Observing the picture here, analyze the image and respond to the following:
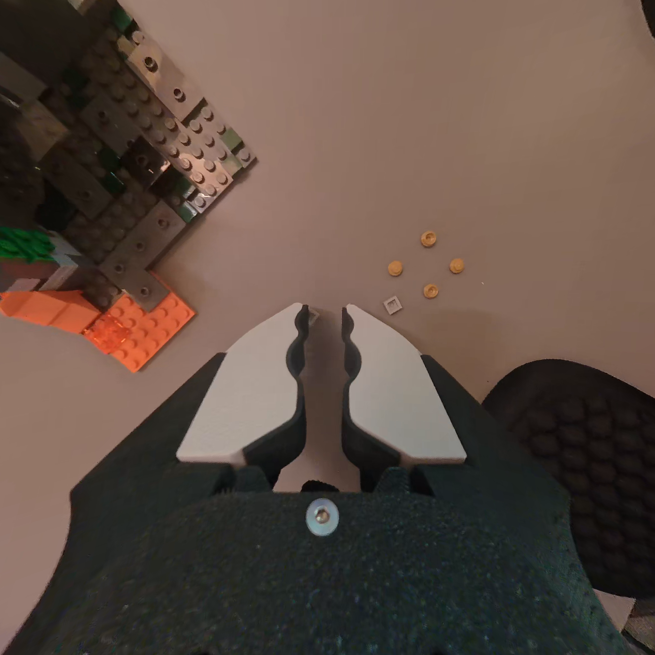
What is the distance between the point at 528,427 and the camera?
0.509ft

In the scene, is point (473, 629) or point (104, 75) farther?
point (104, 75)

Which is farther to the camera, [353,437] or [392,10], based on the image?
[392,10]

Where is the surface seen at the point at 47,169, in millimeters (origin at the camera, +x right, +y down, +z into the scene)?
(-132, -75, 130)

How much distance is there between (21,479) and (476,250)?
29.6cm

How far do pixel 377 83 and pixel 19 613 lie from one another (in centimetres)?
38.2

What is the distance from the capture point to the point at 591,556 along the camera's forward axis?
0.172 m

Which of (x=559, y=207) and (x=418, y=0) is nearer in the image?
(x=418, y=0)

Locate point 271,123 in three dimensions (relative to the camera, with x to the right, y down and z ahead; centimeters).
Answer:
(-2.8, -10.3, 13.8)

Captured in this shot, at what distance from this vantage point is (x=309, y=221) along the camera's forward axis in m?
0.148

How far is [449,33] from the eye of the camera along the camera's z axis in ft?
0.446

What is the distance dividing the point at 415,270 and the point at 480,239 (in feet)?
0.131

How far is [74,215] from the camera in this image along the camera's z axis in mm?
136

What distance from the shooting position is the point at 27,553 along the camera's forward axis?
0.170 meters

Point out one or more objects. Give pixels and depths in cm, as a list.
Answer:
- orange plate (142, 329): 14.9 cm

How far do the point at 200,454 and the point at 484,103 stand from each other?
0.199 metres

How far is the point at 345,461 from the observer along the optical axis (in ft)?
0.571

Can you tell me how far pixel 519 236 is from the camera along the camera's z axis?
155 mm
